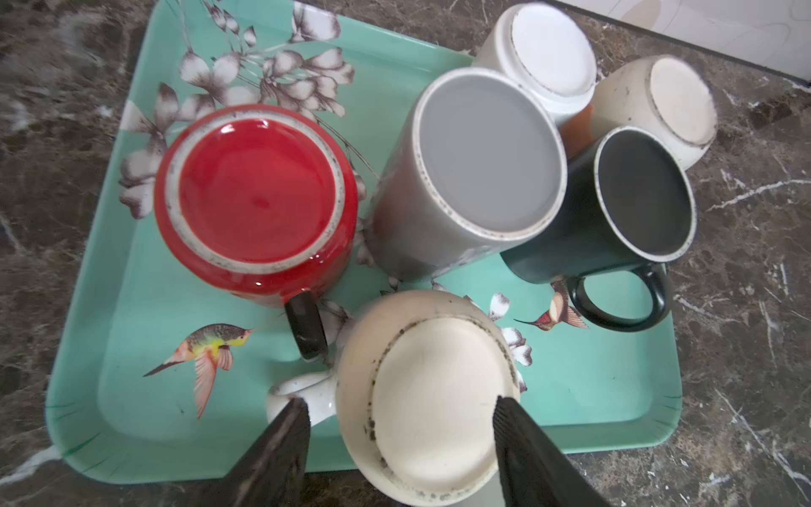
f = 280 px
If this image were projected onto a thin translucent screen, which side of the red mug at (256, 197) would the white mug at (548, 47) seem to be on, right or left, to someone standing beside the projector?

Right

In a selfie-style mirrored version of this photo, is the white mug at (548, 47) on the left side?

Yes

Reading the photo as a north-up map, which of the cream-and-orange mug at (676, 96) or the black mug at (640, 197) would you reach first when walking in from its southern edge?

The black mug

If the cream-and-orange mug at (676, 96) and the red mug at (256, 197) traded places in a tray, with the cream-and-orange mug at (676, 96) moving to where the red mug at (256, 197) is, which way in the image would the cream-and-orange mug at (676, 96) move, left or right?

Left

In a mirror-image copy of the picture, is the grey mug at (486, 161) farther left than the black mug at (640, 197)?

No

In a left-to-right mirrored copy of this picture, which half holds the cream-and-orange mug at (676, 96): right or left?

Left

